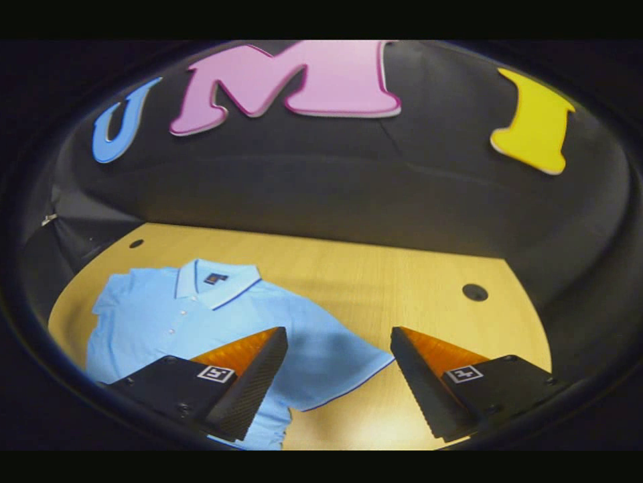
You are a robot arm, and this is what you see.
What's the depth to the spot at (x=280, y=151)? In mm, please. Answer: The picture puts the spot at (x=280, y=151) at a depth of 309 millimetres.
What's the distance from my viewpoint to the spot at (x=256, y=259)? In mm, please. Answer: Relative to the camera, the spot at (x=256, y=259) sits at a depth of 386 millimetres.
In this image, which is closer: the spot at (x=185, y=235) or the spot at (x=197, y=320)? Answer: Of the spot at (x=185, y=235) and the spot at (x=197, y=320), nearest the camera position is the spot at (x=197, y=320).
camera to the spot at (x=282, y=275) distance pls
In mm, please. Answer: The camera sees the spot at (x=282, y=275) at a depth of 351 millimetres.
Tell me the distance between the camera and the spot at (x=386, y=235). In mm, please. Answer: The distance from the camera to the spot at (x=386, y=235) is 418 millimetres.
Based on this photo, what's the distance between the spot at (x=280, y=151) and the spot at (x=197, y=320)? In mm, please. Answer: Measured point to point, the spot at (x=280, y=151) and the spot at (x=197, y=320) are 336 millimetres apart.
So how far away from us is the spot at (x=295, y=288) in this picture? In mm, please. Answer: The spot at (x=295, y=288) lies at roughly 325 millimetres from the camera.
